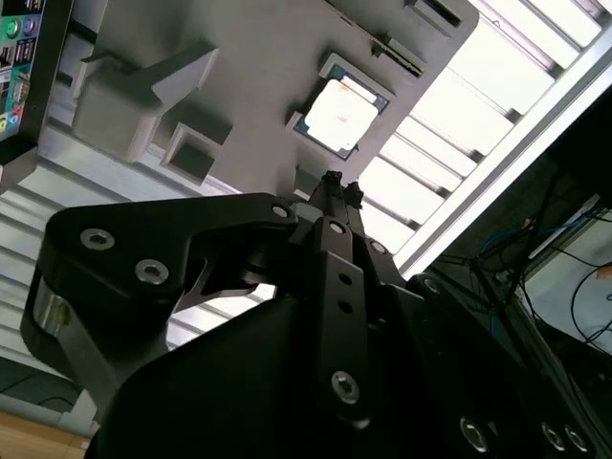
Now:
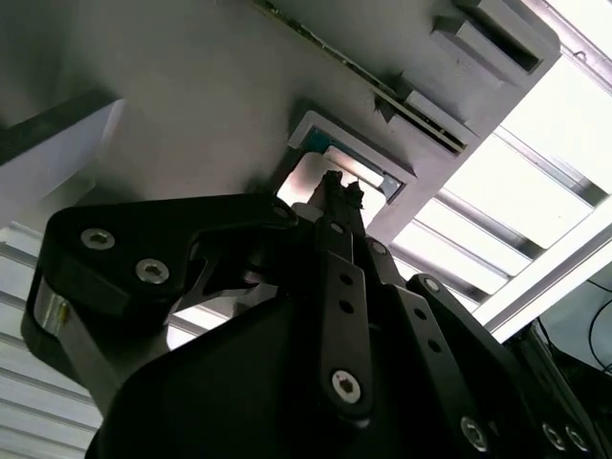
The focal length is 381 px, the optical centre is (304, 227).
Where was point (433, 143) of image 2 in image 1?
[405, 71]
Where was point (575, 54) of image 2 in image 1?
[493, 22]
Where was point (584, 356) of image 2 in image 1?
[568, 327]
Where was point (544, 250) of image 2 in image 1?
[484, 157]
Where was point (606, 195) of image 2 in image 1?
[521, 116]
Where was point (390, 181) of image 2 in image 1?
[380, 99]
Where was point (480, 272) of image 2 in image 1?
[443, 174]
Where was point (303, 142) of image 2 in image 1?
[328, 73]
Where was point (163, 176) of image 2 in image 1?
[237, 99]
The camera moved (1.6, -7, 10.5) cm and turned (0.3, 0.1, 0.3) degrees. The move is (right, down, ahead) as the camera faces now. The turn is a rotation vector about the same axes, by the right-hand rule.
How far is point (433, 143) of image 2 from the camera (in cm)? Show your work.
Match in image 1: (405, 71)
Lens distortion: small
With the camera's turn undone = (405, 71) rotated by (-0.3, -0.1, -0.3) degrees = (403, 73)
Parallax in y = 73 - 143 = -70 px
Pixels from centre = 73 - 227 = -154 px
Depth = (focal length · move down - pixels from centre · move ahead) / parallax = (381 · (-7) - (-154) · 10.5) / (-70) = (-2667 - (-1617)) / (-70) = -1050 / (-70) = 15.0 cm
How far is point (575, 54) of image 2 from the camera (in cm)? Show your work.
Match in image 1: (493, 22)
Lens distortion: small
With the camera's turn undone = (493, 22) rotated by (-0.3, -0.1, -0.3) degrees = (491, 24)
Parallax in x = 491 - 575 = -84 px
Pixels from centre = 491 - 304 = 187 px
Depth = (focal length · move right - pixels from centre · move ahead) / parallax = (381 · 1.6 - 187 · 10.5) / (-84) = (609.6 - 1963.5) / (-84) = -1353.9 / (-84) = 16.1 cm
